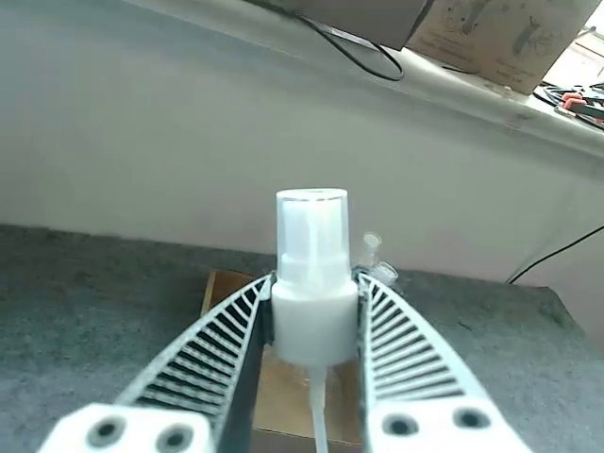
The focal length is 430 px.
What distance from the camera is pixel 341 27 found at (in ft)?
1.062

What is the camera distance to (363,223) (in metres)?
0.537

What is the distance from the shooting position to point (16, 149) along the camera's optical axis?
375mm

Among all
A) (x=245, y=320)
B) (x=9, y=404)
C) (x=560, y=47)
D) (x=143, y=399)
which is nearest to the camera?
(x=143, y=399)

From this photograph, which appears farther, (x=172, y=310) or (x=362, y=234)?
(x=362, y=234)

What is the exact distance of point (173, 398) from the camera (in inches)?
3.40

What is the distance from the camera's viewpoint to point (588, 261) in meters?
0.696

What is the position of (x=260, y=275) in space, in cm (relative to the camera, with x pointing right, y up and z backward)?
(-4.8, -5.6, -49.9)

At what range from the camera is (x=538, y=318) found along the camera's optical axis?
25.10 inches

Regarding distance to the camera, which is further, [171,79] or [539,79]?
[539,79]

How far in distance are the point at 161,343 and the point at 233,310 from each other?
29.5cm

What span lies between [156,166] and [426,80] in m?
0.269

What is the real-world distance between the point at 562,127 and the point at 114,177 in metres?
0.479

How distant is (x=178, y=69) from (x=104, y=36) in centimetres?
6.0

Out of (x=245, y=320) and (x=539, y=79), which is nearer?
(x=245, y=320)

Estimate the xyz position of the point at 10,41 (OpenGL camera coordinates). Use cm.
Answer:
(-21.8, 14.0, -31.8)

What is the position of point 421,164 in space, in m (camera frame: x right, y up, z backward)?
(0.141, 0.073, -0.497)

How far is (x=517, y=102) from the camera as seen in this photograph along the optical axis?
1.440 feet

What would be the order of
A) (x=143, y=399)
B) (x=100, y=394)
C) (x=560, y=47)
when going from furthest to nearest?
(x=560, y=47), (x=100, y=394), (x=143, y=399)

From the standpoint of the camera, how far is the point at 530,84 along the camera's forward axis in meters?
0.482

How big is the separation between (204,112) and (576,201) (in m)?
0.523

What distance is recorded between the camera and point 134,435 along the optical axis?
0.239ft

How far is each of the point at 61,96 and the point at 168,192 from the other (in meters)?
0.130
